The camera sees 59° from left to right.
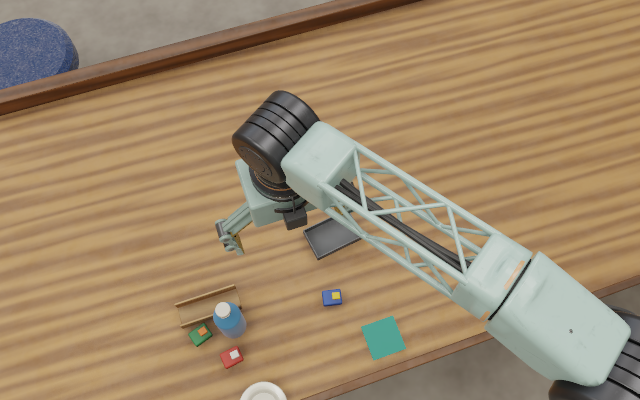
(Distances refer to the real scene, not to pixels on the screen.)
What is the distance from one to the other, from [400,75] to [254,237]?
0.693m

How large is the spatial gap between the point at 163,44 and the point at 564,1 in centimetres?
188.8

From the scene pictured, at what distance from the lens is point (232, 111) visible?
1723mm

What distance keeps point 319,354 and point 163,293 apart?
0.442 m

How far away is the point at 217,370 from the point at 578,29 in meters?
1.545

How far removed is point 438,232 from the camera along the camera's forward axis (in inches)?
62.06

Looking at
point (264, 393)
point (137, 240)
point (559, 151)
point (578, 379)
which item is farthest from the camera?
point (559, 151)

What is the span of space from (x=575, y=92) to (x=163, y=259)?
133.5 centimetres

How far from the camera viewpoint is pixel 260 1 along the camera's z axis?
9.816 ft

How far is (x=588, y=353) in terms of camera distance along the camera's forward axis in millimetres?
554

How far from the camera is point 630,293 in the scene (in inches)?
94.21

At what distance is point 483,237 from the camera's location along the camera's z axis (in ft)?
5.157

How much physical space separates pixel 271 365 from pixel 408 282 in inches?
16.50

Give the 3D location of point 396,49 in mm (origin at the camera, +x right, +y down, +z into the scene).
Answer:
(246, -483, 1821)

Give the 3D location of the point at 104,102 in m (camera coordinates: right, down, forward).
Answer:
(-0.658, -0.298, 1.731)

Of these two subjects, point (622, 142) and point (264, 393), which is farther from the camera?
point (622, 142)

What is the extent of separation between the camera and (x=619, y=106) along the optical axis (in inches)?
68.70

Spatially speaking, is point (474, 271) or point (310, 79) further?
point (310, 79)

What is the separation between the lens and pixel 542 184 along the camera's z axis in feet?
5.373

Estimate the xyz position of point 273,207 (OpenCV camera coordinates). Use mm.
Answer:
(-64, 10, 783)

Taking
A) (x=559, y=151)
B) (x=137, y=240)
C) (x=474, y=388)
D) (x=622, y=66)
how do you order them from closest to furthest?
(x=137, y=240) < (x=559, y=151) < (x=622, y=66) < (x=474, y=388)

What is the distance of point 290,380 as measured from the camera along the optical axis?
1.417 m

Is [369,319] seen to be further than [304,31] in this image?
No
